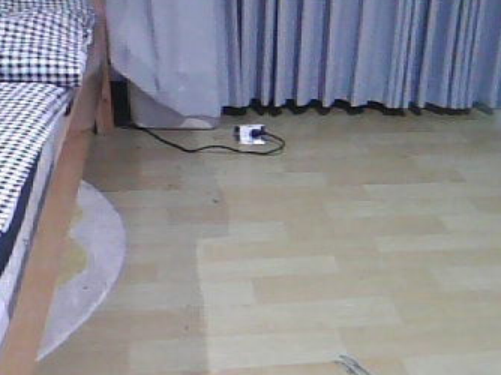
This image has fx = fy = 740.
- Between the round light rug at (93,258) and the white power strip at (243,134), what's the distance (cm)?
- 101.9 cm.
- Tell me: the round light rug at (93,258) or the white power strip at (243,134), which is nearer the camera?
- The round light rug.
